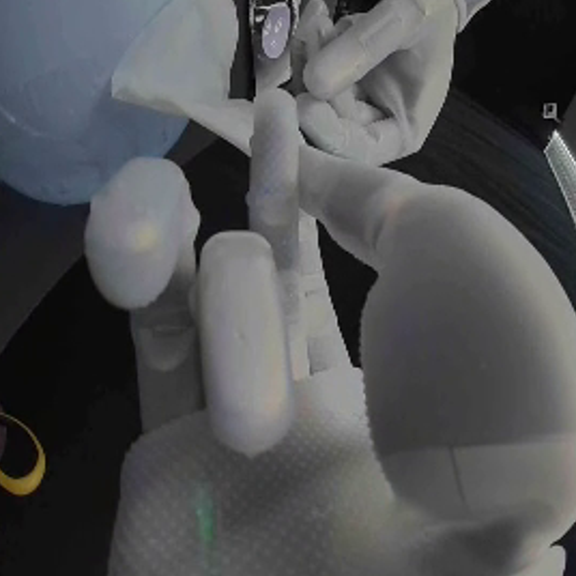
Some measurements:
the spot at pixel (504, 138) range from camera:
1.53 meters
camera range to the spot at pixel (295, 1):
0.41 meters
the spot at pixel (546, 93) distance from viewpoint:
1.53 meters
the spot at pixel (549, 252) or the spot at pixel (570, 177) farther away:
the spot at pixel (570, 177)
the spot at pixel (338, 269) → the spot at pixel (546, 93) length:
2.51 meters
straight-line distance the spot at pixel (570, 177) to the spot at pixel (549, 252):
0.95 meters
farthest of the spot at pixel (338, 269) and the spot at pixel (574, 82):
the spot at pixel (574, 82)
